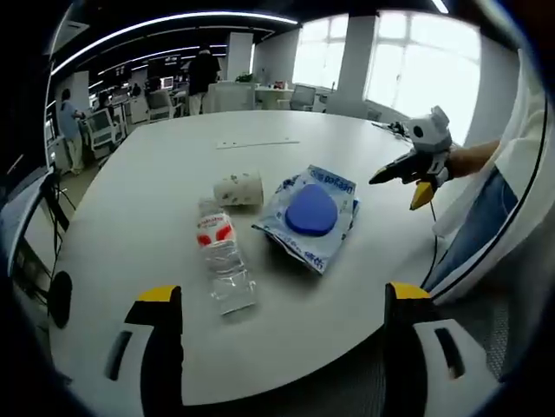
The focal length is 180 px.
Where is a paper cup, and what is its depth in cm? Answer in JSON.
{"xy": [239, 188], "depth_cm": 29.0}
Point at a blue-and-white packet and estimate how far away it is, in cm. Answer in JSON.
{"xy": [313, 251], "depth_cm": 22.5}
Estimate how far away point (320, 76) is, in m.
3.014
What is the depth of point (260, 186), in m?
0.294
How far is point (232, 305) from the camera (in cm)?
18.6
